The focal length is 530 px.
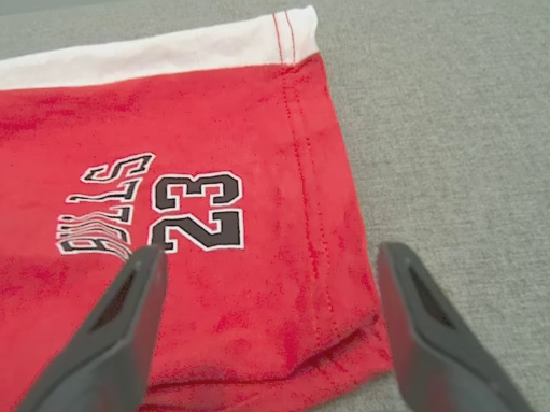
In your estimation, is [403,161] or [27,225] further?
[403,161]

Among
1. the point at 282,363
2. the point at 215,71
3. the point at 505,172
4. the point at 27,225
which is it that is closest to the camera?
the point at 282,363

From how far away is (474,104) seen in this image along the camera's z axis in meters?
0.23

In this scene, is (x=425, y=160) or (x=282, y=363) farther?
(x=425, y=160)

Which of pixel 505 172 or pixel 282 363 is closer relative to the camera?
pixel 282 363

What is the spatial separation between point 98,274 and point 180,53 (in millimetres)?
106

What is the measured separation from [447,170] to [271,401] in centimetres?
11.0

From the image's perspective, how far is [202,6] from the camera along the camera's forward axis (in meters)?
0.32

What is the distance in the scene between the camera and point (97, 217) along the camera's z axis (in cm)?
18.2

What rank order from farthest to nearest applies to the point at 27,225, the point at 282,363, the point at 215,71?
the point at 215,71, the point at 27,225, the point at 282,363

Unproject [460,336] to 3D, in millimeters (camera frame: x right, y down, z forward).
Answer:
(28, 20, 83)

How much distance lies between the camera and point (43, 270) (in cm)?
16.2

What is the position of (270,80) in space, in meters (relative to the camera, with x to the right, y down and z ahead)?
(-0.002, -0.052, 0.222)

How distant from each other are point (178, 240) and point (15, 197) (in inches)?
2.57

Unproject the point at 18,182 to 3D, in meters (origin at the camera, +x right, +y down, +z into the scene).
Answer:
(-0.096, -0.009, 0.195)

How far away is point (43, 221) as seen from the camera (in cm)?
17.8

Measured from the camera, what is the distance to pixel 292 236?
0.17 meters

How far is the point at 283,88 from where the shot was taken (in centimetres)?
21.9

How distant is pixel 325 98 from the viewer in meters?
0.21

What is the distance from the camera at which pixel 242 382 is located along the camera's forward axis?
14.2cm

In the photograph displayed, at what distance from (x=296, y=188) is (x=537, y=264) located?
8.1 centimetres

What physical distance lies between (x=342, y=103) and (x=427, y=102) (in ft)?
0.12
